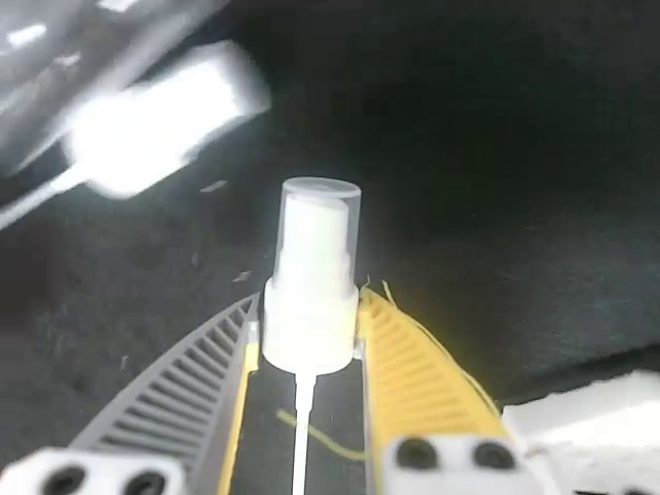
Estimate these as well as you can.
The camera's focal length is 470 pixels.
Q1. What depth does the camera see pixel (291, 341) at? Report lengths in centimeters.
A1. I'd estimate 12.1 centimeters.

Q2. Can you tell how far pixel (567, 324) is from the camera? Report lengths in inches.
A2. It's roughly 6.2 inches from the lens.

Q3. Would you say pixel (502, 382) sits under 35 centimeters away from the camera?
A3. Yes

